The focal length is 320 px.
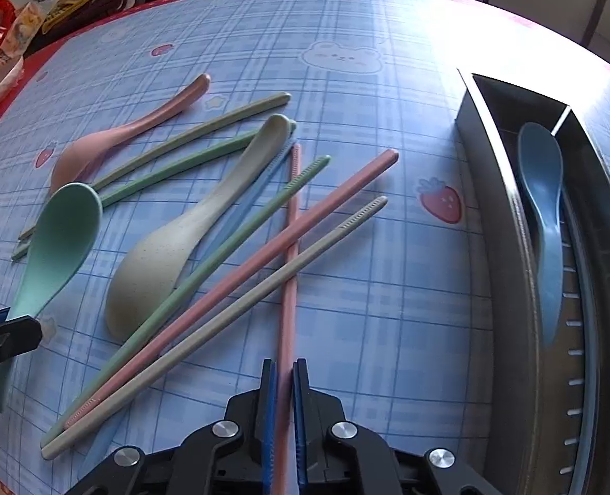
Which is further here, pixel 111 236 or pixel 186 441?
pixel 111 236

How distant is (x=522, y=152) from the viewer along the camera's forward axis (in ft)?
0.512

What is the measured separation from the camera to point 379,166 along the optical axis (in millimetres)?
162

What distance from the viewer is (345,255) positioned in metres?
0.150

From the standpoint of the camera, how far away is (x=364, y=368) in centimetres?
12.7

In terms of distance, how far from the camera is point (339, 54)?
229 millimetres

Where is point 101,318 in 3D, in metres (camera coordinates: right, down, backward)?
(-0.109, 0.036, -0.143)

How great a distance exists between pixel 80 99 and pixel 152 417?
0.319 m

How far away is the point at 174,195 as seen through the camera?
17.3 centimetres

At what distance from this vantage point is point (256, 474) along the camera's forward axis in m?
0.061

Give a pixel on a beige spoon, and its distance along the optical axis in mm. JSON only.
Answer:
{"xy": [180, 236], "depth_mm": 146}

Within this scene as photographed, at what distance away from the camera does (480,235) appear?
0.151 m

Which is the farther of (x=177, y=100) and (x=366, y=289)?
(x=177, y=100)

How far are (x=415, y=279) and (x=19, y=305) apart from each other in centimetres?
20.4

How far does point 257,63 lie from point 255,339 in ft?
0.706

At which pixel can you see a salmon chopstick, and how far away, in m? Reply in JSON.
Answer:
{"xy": [288, 314], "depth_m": 0.135}

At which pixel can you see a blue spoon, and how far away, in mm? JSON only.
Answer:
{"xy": [543, 211], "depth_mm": 138}

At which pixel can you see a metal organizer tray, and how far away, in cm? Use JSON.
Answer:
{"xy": [507, 231], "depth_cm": 12.0}

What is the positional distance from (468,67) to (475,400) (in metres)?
0.260

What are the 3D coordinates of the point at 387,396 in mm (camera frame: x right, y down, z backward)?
(36, 62, -120)

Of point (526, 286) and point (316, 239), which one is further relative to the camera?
point (316, 239)
